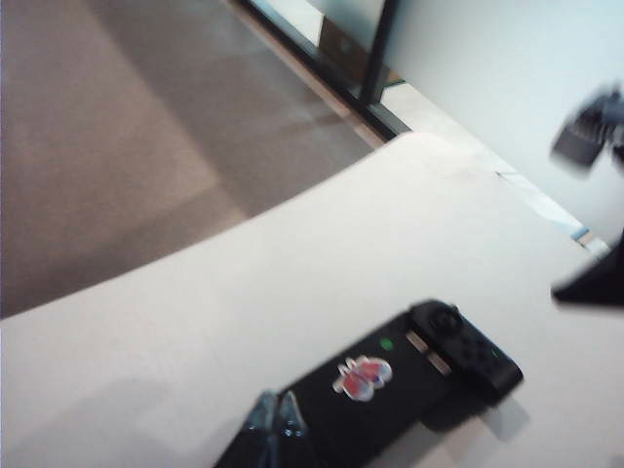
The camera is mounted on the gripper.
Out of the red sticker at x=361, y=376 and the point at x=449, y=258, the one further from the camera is the point at x=449, y=258.
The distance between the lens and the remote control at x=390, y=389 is 34.9 centimeters.
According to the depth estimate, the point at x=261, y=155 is 144.0 centimeters from the camera.
